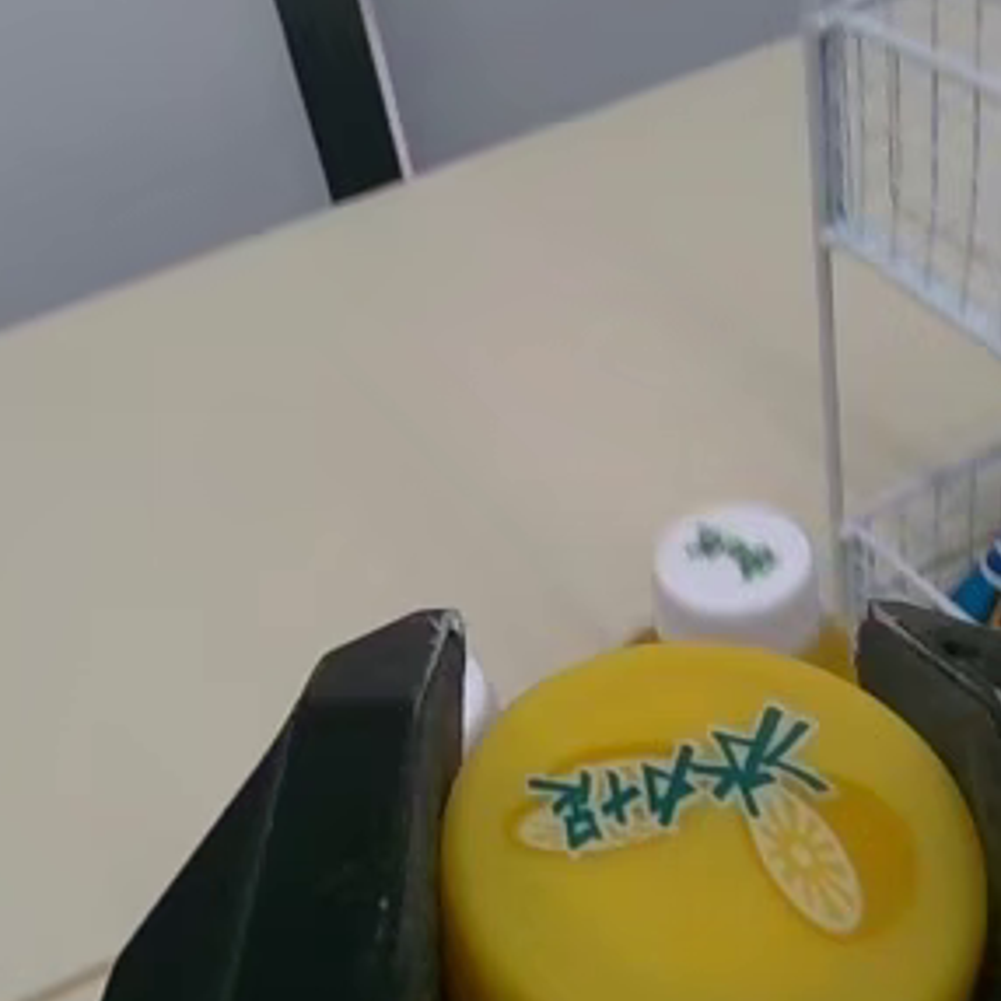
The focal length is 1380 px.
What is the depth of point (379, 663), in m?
0.083
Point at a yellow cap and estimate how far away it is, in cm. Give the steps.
Location: (708, 897)
Edge pixels: (449, 952), (981, 952)
Apparent size = 981 - 449 = 532 px
Actual size: about 2.8 cm
Depth = focal length * actual size / apparent size = 1380 * 2.8 / 532 = 7.3 cm
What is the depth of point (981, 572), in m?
0.365
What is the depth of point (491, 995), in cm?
7.1
